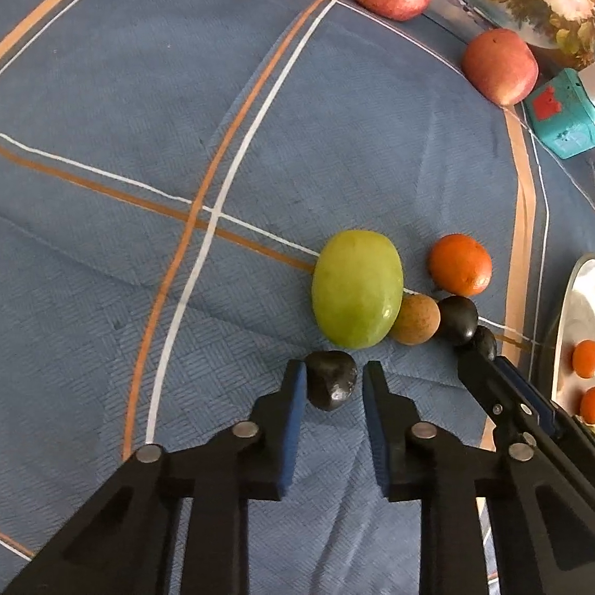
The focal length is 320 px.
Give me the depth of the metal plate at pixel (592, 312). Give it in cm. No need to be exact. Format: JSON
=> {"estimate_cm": 26}
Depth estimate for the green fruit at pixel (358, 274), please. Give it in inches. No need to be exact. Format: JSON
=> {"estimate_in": 5}
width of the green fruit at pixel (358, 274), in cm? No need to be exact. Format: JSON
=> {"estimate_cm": 4}
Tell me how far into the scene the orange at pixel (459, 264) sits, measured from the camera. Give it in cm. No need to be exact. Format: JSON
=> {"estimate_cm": 16}
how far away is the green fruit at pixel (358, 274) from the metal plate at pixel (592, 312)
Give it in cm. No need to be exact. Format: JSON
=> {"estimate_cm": 31}
